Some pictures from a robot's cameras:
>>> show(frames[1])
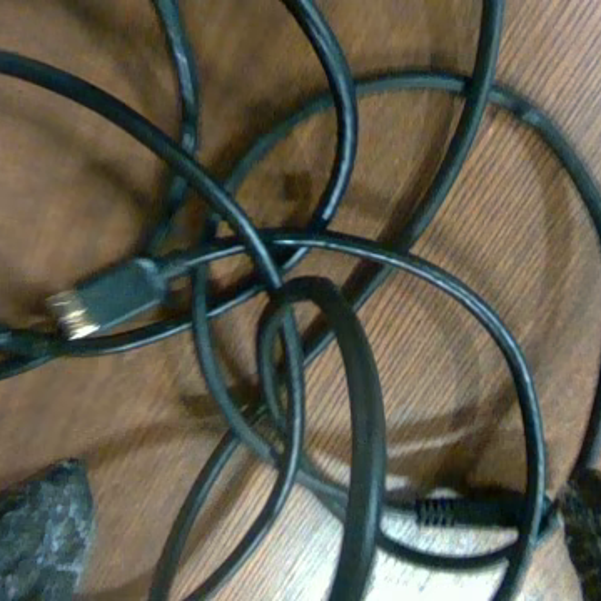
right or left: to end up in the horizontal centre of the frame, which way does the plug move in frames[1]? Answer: right
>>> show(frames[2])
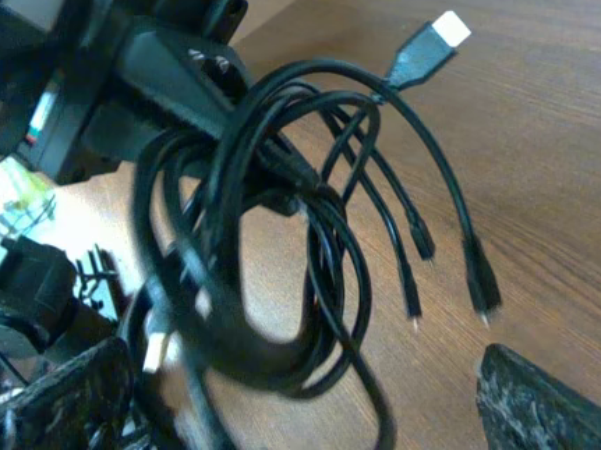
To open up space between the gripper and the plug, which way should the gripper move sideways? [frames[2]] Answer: left
